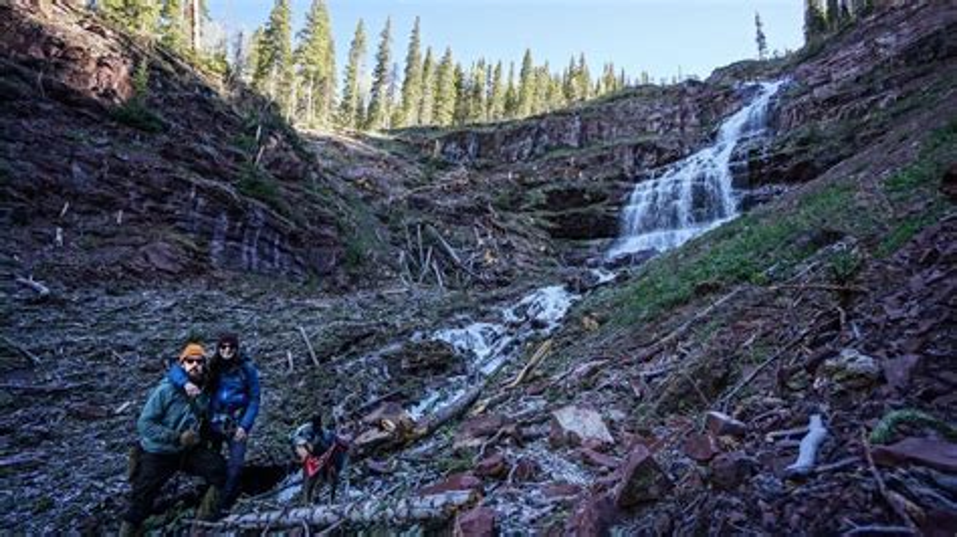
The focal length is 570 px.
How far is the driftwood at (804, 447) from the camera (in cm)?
330.3
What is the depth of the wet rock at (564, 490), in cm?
465.2
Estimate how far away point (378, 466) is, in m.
6.62
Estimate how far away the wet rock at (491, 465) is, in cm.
527.7
